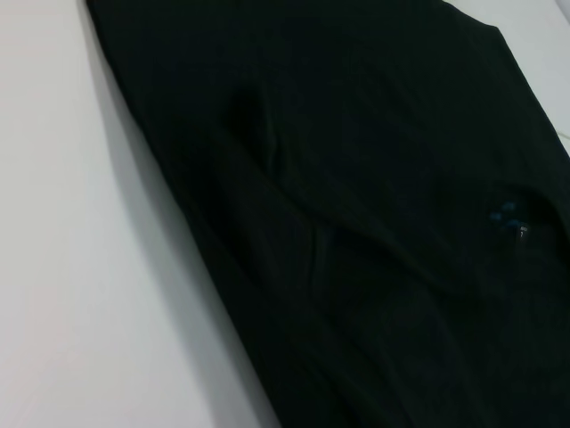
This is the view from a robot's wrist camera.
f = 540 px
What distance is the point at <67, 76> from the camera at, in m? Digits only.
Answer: 0.231
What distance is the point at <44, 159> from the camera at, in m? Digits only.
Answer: 0.206
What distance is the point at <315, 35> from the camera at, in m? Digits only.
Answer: 0.380
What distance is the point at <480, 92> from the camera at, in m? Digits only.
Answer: 0.504
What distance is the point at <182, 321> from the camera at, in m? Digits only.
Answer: 0.207
